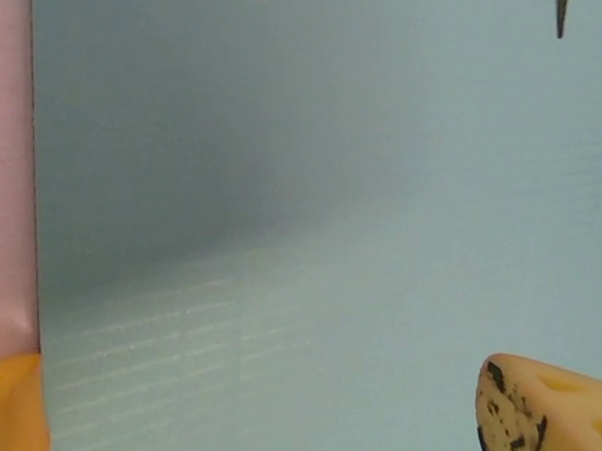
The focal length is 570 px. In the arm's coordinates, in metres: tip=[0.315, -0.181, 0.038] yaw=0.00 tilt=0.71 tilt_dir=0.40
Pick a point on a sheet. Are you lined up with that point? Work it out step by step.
Sheet: at (357, 193)
Spot straight below the gripper: (210, 338)
Error right in the picture: about 0.038 m
Error up in the picture: about 0.023 m
Picture right, in the arm's axes = (cos(yaw), sin(yaw)) = (cos(0.00), sin(0.00)) = (1.000, 0.000)
Picture up, in the arm's axes = (-sin(yaw), cos(yaw)) = (0.000, 1.000)
Move = error right * picture right + error up * picture up = 0.038 * (1.000, 0.000) + 0.023 * (0.000, 1.000) = (0.038, 0.023) m
Goal = tip + move = (0.315, -0.181) + (0.038, 0.023) = (0.353, -0.158) m
Distance to move = sqrt(0.038^2 + 0.023^2) = 0.044 m
Lined up (within 0.02 m)? 0.044 >= 0.02, so no
